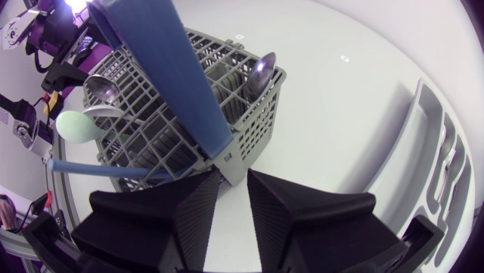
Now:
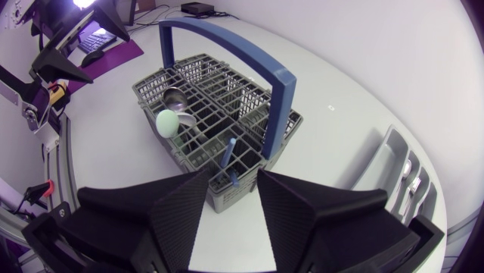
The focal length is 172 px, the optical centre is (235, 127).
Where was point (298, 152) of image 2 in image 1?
[305, 119]
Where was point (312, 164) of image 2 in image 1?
[326, 133]
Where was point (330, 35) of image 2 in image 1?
out of view
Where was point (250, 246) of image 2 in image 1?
[241, 252]
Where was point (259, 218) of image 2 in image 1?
[252, 216]
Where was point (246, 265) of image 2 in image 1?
out of view
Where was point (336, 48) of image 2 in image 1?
out of view
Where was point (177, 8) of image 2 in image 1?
out of view
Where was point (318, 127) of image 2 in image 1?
[331, 83]
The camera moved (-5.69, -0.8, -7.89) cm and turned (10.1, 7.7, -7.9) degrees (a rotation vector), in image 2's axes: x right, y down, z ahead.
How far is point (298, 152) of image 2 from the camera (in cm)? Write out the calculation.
Match in image 1: (305, 119)
Lens distortion: too large to triangulate
Estimated depth ≈ 31.9 cm
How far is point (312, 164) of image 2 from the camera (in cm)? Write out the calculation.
Match in image 1: (326, 133)
Lens distortion: too large to triangulate
Estimated depth ≈ 30.3 cm
